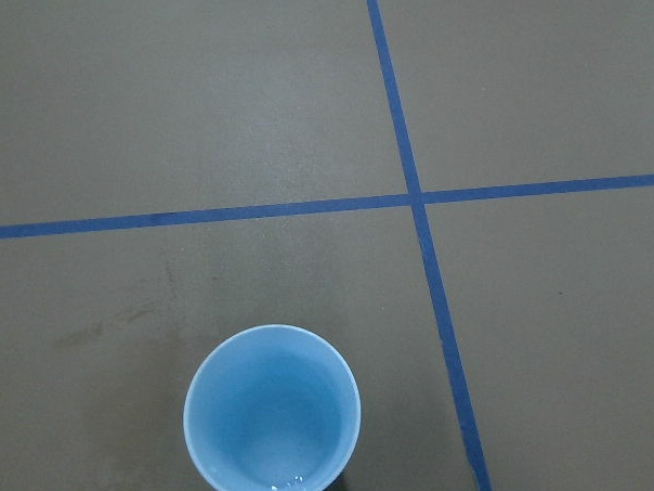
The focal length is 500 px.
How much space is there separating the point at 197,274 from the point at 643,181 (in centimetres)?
33.9

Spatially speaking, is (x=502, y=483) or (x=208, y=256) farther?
(x=208, y=256)

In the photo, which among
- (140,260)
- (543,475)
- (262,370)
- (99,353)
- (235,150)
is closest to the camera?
(262,370)

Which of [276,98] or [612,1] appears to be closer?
[276,98]

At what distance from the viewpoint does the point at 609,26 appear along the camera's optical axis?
45.9 centimetres

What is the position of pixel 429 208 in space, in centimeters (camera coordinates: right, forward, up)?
(7.5, 36.4, 2.7)

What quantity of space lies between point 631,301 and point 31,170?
1.425 ft

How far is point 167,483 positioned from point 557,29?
0.478m

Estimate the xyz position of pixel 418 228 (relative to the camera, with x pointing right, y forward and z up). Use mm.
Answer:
(65, 357, 12)

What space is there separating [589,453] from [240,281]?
23.7 cm

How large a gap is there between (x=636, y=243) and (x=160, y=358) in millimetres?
336

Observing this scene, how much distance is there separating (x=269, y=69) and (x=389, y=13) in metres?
0.129

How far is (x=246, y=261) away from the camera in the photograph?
0.340 m

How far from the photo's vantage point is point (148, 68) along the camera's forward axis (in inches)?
16.34

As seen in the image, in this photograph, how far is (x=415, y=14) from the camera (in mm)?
457

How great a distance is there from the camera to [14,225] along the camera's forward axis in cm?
34.5

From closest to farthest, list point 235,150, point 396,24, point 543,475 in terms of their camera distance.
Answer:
point 543,475 → point 235,150 → point 396,24

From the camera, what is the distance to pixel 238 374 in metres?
0.255

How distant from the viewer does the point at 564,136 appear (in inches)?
15.72

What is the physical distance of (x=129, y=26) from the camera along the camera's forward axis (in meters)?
0.437

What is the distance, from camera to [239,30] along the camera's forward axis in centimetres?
43.9

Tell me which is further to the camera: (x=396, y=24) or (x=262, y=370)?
(x=396, y=24)

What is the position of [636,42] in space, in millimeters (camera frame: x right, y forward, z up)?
(280, 451, 183)
